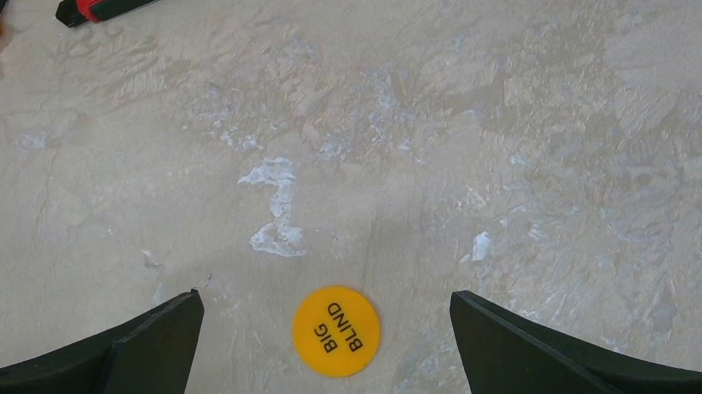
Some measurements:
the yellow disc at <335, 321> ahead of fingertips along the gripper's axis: 2 inches
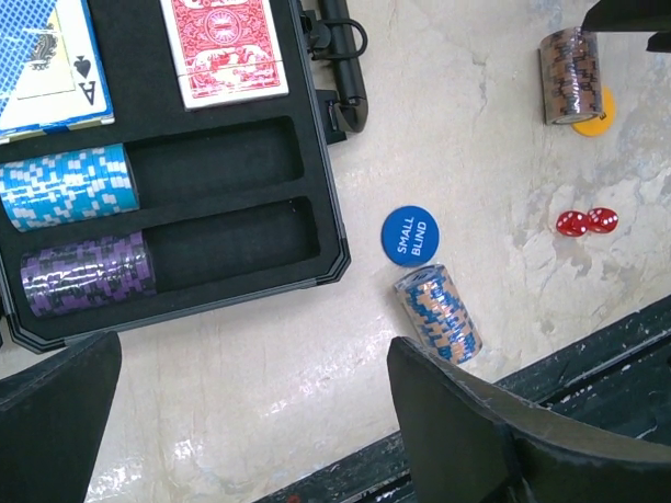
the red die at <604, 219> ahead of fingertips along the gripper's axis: 8 inches
